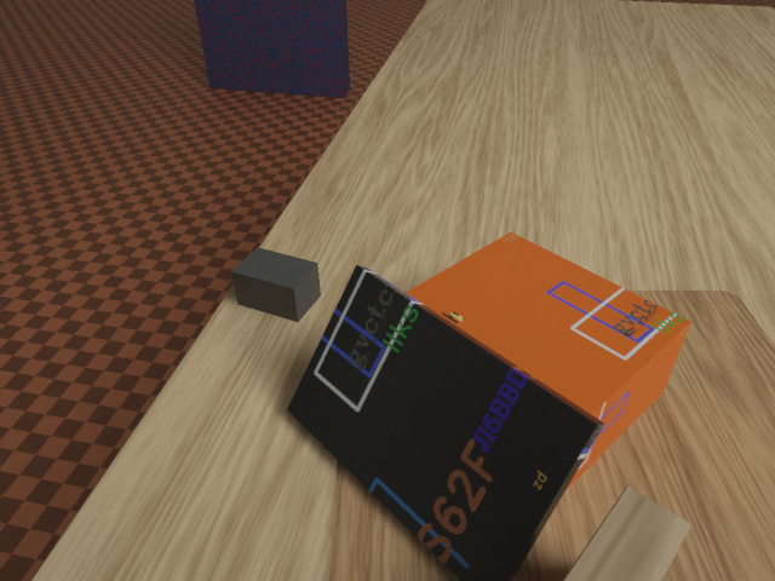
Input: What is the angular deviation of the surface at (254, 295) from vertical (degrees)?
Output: 0 deg.
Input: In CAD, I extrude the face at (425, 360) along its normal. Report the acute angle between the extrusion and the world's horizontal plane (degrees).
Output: 37 deg.
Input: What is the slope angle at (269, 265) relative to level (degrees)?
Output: 0 deg.
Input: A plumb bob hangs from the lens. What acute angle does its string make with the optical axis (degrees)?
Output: 52 deg.
